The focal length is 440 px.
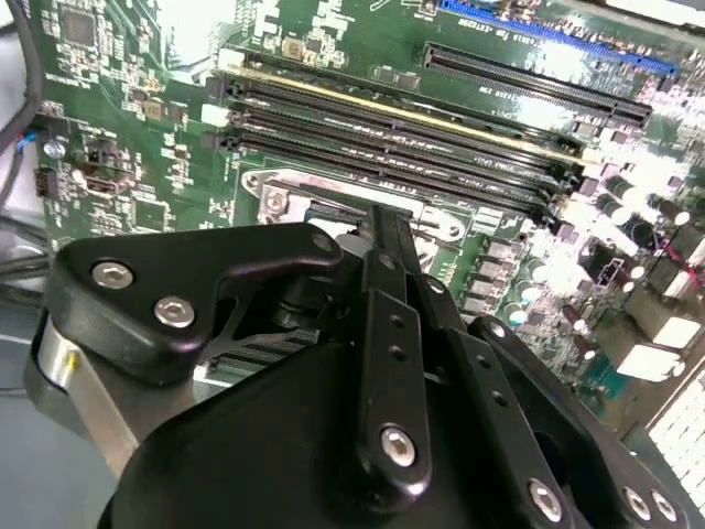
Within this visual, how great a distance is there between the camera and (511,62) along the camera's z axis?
0.166 meters

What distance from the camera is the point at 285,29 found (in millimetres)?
164

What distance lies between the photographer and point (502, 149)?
0.180 meters

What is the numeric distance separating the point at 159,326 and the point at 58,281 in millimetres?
18

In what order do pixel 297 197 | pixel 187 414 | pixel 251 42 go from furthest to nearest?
pixel 297 197
pixel 251 42
pixel 187 414

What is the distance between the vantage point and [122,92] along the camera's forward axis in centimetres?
17.7

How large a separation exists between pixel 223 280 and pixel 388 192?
0.120 meters

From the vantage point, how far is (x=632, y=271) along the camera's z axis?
195mm

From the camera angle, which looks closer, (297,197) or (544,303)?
(297,197)

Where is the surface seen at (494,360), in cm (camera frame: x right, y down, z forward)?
(3.1, 2.1, 9.3)

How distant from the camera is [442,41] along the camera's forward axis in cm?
16.3

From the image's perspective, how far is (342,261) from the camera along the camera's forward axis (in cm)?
11.6

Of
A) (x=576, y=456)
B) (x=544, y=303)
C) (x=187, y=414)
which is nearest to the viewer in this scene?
(x=187, y=414)

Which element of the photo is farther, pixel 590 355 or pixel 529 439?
pixel 590 355

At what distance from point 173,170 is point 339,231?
7.8 centimetres

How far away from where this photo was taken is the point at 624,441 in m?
0.220

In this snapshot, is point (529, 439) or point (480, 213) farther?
point (480, 213)

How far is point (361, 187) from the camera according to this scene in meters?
0.191

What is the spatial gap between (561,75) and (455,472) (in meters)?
0.157

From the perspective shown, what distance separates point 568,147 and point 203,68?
146 mm

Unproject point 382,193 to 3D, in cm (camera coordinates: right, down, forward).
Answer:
(1.4, -3.0, 19.2)

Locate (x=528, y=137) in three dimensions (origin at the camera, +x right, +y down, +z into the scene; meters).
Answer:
(0.073, -0.051, 0.178)
